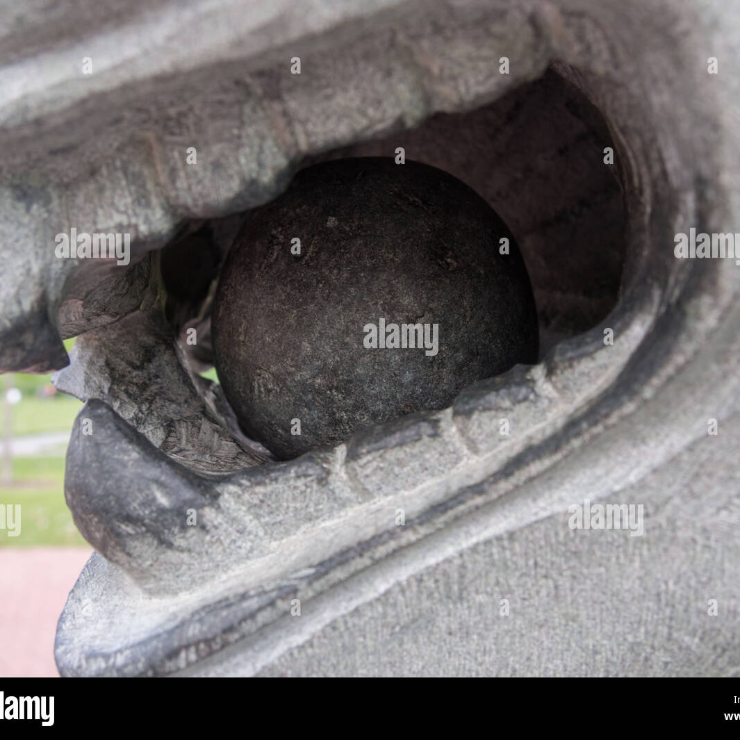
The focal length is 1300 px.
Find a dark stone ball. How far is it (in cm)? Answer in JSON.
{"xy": [364, 285], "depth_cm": 54.4}
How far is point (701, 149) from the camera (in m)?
0.415
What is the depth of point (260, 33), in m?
0.410
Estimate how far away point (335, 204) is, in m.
0.557
